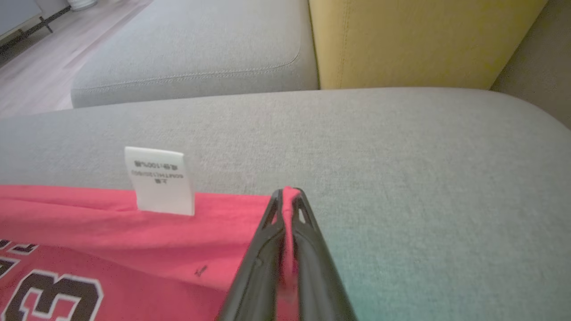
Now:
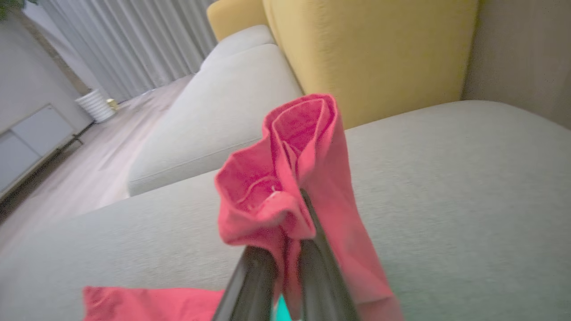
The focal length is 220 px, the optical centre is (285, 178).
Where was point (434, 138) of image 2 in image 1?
[452, 133]
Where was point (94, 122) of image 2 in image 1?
[69, 8]
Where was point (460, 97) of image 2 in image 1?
[491, 86]
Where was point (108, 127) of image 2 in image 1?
[84, 18]
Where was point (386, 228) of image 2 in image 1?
[353, 244]
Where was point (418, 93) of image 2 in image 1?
[447, 66]
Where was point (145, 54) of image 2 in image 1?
out of view
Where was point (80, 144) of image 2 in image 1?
[48, 31]
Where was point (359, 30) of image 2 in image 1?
out of view
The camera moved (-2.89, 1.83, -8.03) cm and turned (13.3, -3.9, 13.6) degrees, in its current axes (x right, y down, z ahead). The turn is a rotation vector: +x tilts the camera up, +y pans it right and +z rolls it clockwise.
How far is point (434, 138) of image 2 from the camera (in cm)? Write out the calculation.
In image 1: (452, 133)
Lens distortion: small
With the camera's turn undone = (452, 133) rotated by (-13.3, 3.9, -13.6) degrees = (459, 143)
Parallax in x = 459 - 434 = 25 px
Pixels from centre = 459 - 285 = 174 px
Depth = (focal length · move right - pixels from centre · move ahead) / parallax = (220 · (-2.89) - 174 · (-8.03)) / 25 = (-635.8 - (-1397.22)) / 25 = 761.42 / 25 = 30.5 cm
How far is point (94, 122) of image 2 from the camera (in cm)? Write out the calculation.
In image 1: (69, 8)
Lens distortion: too large to triangulate
Depth by eye ≈ 297.9 cm
